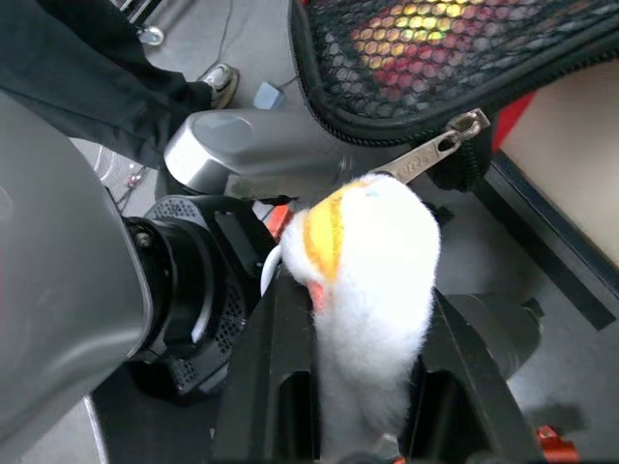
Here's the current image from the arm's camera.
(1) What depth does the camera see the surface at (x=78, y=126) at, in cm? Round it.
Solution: The surface at (x=78, y=126) sits about 79 cm away.
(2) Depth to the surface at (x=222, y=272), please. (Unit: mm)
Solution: Looks like 195 mm.
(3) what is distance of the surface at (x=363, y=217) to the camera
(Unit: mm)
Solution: Roughly 67 mm.
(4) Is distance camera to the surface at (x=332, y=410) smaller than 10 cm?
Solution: Yep.
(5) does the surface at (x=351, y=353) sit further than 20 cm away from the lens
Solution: Nope.
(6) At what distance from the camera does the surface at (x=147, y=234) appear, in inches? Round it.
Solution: It's about 7 in away.
